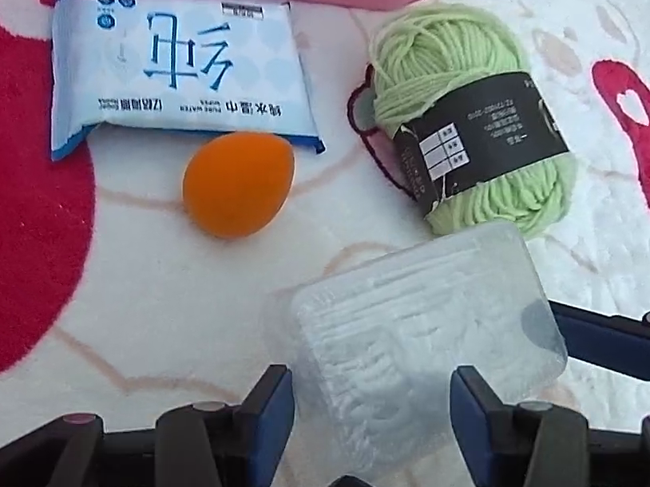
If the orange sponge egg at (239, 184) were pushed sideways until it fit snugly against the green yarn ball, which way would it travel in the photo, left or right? right
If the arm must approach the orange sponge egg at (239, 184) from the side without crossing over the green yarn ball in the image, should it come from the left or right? left
